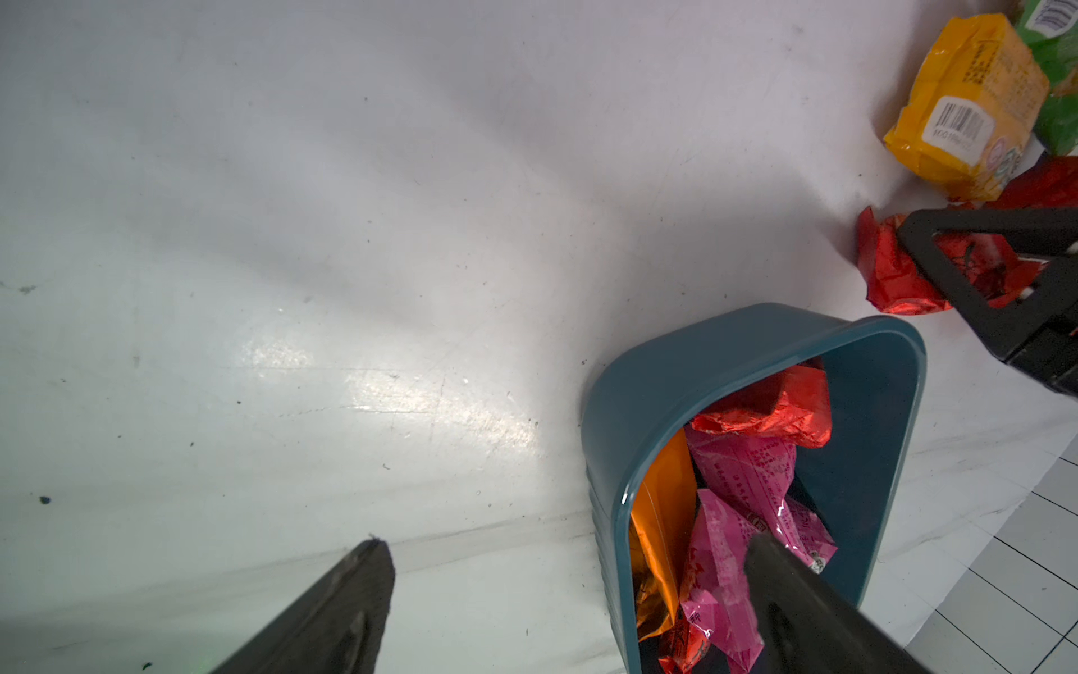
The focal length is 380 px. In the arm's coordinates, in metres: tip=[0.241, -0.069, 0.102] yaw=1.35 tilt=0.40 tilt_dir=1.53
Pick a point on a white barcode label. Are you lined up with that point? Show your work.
White barcode label: at (960, 127)
Spot straight below the gripper: (475, 387)
Error right in the image ≈ 0.226 m
Error up in the image ≈ 0.098 m
Image right, in the arm's axes = (cos(yaw), sin(yaw)) = (cos(1.35), sin(1.35)) = (0.219, 0.976)
Image up, in the arm's axes = (-sin(yaw), cos(yaw)) = (-0.976, 0.219)
Move = error right · image right + error up · image up = 0.226 · (0.219, 0.976) + 0.098 · (-0.976, 0.219) = (-0.046, 0.242) m
New position = tip + move = (0.241, -0.069) + (-0.046, 0.242) = (0.195, 0.173) m
Distance to move = √((-0.046)² + 0.242²) = 0.246 m
Lined up (within 0.02 m)? 0.246 ≥ 0.02, so no
